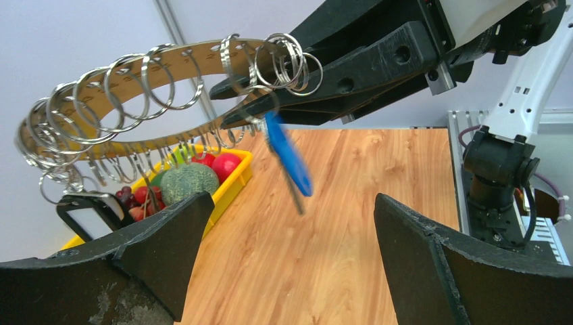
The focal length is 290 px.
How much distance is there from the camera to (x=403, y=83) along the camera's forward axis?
0.555ft

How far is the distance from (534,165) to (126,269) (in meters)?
0.52

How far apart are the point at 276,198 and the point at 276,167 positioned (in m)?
0.11

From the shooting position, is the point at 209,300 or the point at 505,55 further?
the point at 209,300

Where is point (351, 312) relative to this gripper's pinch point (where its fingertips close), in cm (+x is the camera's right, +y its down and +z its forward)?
(8.9, 19.9, 27.8)

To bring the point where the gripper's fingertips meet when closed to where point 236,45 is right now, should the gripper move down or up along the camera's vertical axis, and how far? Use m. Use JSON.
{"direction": "up", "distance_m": 0.065}

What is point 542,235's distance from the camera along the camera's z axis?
0.45 metres

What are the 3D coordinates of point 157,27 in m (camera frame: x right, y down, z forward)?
(-0.363, -0.371, 0.781)

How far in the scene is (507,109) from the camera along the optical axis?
0.41 metres

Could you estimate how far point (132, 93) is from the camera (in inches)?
4.47

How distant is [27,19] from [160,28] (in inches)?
12.37

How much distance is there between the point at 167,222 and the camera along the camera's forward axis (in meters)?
0.10

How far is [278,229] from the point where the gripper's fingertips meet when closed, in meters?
0.44

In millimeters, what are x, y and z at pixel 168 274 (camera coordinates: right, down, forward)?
(-44, 39, 103)

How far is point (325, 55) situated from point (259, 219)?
485 mm

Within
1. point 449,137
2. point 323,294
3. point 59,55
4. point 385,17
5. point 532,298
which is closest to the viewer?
point 532,298

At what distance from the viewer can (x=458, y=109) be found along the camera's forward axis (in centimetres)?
73.8

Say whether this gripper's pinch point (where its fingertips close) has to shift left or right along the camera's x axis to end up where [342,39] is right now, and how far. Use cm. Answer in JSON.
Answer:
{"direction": "right", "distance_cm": 2.9}

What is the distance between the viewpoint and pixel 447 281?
0.08 meters

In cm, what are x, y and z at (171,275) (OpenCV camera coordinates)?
(-4.3, 4.0, 10.5)

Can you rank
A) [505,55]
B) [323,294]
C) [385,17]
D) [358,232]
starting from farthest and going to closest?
[358,232]
[323,294]
[505,55]
[385,17]

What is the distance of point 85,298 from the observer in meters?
0.06

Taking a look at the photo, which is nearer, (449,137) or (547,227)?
(547,227)

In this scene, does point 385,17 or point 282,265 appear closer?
point 385,17

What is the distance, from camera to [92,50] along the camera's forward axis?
632 mm

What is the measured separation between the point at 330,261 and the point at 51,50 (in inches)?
26.03

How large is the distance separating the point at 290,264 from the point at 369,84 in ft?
1.38
